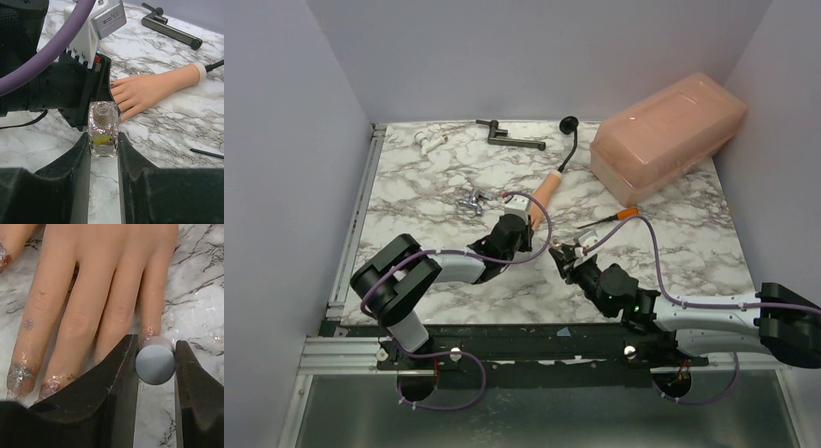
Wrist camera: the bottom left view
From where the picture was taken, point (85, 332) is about 17 cm away.
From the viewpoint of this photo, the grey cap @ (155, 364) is 13 cm away.
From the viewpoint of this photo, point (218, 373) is 10 cm away.
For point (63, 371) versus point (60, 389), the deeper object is point (63, 371).
